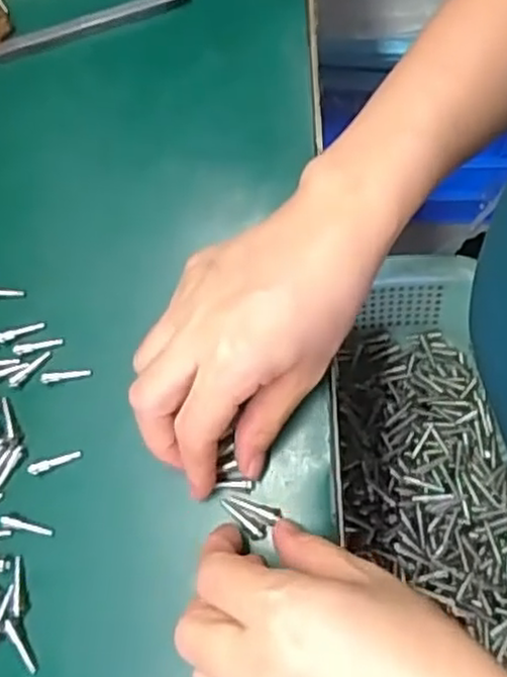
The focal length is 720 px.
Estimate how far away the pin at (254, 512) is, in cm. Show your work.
Opposite edges: (220, 501), (280, 518)
Actual size ≈ 2.9 cm
Apparent size = √((280 − 220)² + (518 − 501)²) = 62 px
Depth = focal length × actual size / apparent size = 720 × 2.9 / 62 = 33.7 cm
